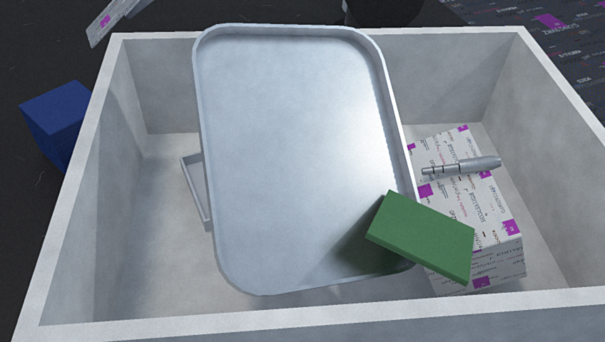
Operator: Based on this photo, what's the distance between the tray at [297, 154] and the surface at [375, 260]? Answer in a sentence.
Robot: The distance from the tray at [297, 154] to the surface at [375, 260] is 9.6 cm.
Operator: Give the depth of the surface at [591, 153] relative to the camera. Answer in a sentence.
Robot: From the viewpoint of this photo, the surface at [591, 153] is 37.7 cm away.
Operator: the tray at [297, 154] vs the surface at [39, 246], which is further away
Answer in a sentence.
Robot: Between the tray at [297, 154] and the surface at [39, 246], the more distant from the lens is the surface at [39, 246].
Operator: Looking at this photo, what's the depth of the plug at [466, 165]? Answer in a sentence.
Robot: The plug at [466, 165] appears at a camera distance of 38.2 cm.
Operator: How much distance separates the camera from the tile at [424, 236]? Answer in a sentence.
Robot: The tile at [424, 236] has a depth from the camera of 32.3 cm.
Operator: What's farther from the viewpoint: the surface at [213, 199] or the surface at [477, 121]? Answer in a sentence.
Robot: Looking at the surface at [213, 199] and the surface at [477, 121], the one further back is the surface at [477, 121].
Operator: Judging from the image, how far is the tile at [424, 236] from the plug at [466, 165]? Answer in a sentence.
Robot: Measured in 3D, the distance from the tile at [424, 236] to the plug at [466, 165] is 9.0 cm.
Operator: depth of the surface at [375, 260]
Answer in a sentence.
Robot: The surface at [375, 260] appears at a camera distance of 34.9 cm.
